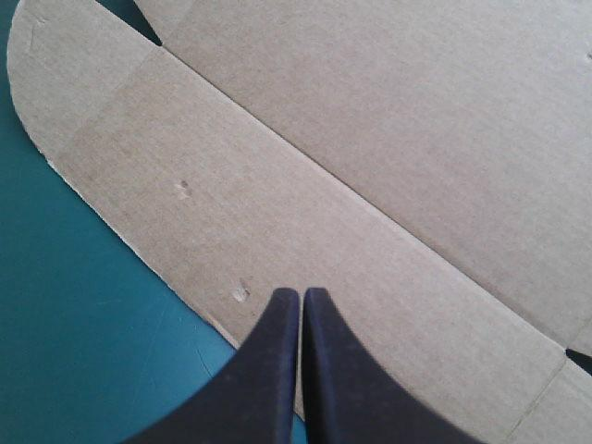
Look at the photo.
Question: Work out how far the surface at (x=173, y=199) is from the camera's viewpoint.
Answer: The surface at (x=173, y=199) is at a depth of 10.5 in.

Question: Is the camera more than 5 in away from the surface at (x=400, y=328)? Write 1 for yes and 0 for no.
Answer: 1

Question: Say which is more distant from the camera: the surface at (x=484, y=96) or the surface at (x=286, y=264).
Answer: Comparing how far the surface at (x=484, y=96) and the surface at (x=286, y=264) are from the camera, the farther is the surface at (x=484, y=96).

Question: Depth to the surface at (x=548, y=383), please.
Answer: Looking through the camera, the surface at (x=548, y=383) is about 9.0 in away.

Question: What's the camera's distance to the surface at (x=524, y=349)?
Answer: By my estimate, the surface at (x=524, y=349) is 9.2 in from the camera.

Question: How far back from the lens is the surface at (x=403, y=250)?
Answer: The range from the camera to the surface at (x=403, y=250) is 10.2 in.

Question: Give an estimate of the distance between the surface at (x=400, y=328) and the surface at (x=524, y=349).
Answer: Between the surface at (x=400, y=328) and the surface at (x=524, y=349), the distance is 2.4 in.

